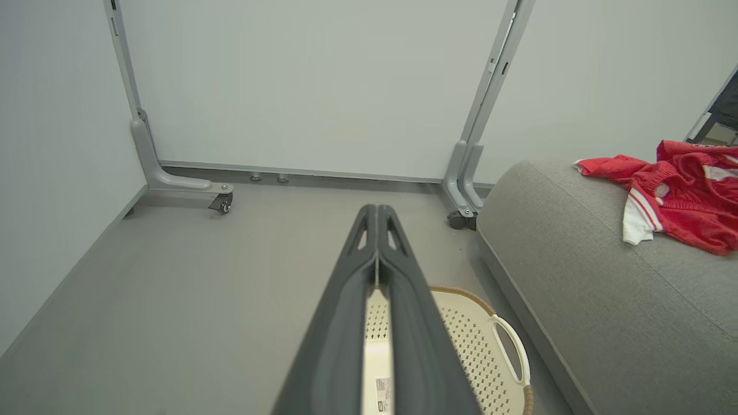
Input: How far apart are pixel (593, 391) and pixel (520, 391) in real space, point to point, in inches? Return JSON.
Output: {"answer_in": 5.2}
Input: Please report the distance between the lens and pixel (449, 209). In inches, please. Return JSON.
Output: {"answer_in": 40.3}
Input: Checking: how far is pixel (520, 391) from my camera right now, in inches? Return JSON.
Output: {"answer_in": 15.7}
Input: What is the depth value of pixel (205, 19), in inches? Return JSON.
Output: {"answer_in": 26.1}
